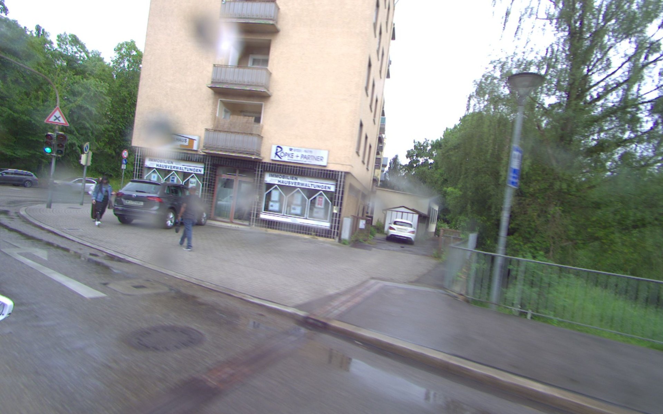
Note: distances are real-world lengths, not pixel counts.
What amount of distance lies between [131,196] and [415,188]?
158 feet

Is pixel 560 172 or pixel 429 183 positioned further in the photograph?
pixel 429 183

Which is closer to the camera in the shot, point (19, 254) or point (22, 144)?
point (19, 254)

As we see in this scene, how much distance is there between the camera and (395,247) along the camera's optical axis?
17.7 metres

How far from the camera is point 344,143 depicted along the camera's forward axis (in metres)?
14.9

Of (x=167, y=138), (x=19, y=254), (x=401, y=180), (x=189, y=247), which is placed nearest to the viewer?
(x=19, y=254)

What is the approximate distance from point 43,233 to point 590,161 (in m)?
24.4

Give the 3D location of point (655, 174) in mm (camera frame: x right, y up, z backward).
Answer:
(12137, 1532, -12826)

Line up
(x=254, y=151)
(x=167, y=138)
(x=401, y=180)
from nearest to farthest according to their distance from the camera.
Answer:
1. (x=254, y=151)
2. (x=167, y=138)
3. (x=401, y=180)

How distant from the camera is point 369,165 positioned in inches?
875

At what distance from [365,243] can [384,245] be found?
120 cm

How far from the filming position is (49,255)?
690 cm

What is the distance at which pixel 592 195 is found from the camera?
15862mm

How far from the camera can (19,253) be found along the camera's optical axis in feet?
22.0

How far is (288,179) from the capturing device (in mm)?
15647

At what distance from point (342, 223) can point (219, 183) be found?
661 centimetres

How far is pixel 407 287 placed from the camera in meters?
7.45

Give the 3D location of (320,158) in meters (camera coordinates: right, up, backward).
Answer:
(-0.53, 2.45, -14.99)

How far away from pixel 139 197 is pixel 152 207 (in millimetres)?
511

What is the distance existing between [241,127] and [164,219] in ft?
18.1

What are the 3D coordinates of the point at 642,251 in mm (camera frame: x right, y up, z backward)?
(14254, -1552, -15698)

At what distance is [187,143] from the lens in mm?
16161

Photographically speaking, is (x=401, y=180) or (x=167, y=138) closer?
(x=167, y=138)
